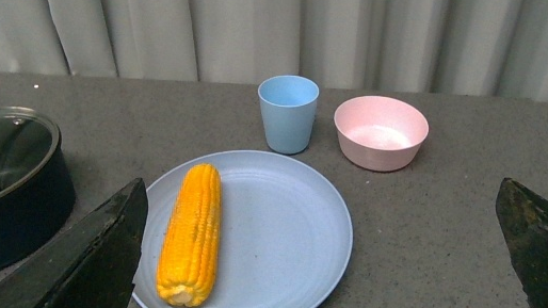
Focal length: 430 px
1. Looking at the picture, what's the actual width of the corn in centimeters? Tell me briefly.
Approximately 4.9cm.
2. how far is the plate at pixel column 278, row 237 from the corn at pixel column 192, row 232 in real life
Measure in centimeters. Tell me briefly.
About 9.8cm, straight-line.
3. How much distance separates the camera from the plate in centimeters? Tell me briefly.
Roughly 43.9cm.
